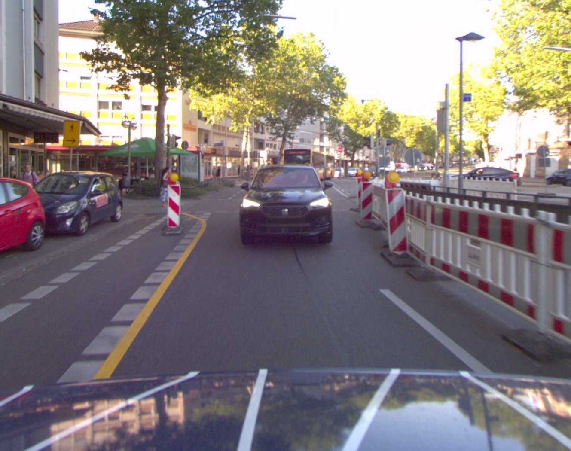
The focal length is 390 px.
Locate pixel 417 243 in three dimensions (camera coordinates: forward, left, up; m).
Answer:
(6.11, -1.96, -0.25)

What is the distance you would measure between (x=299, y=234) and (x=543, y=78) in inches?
1354

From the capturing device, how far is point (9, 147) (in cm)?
1608

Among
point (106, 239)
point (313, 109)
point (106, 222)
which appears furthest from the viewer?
point (313, 109)

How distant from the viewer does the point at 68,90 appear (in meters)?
35.0

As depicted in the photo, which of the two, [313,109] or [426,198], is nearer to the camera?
[426,198]

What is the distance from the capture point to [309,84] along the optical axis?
45130mm

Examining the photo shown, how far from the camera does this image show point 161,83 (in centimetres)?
1784

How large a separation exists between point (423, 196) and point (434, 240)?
6026 millimetres

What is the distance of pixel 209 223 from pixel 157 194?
310 inches

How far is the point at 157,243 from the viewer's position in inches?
356

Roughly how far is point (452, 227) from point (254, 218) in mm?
3867

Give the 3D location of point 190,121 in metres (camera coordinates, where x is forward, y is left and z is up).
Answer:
(41.35, 10.61, 11.41)

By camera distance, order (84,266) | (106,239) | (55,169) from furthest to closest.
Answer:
(55,169)
(106,239)
(84,266)

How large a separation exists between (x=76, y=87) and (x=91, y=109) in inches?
94.5

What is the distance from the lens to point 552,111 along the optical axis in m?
41.6

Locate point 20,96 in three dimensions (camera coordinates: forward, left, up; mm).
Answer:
(15228, 11174, 5369)

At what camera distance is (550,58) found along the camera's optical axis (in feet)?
104

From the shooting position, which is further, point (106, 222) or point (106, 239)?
point (106, 222)

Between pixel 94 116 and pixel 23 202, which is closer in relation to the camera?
pixel 23 202

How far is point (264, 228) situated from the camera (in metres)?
7.57

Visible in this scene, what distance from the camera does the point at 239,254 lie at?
25.8 ft

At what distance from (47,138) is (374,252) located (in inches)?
756
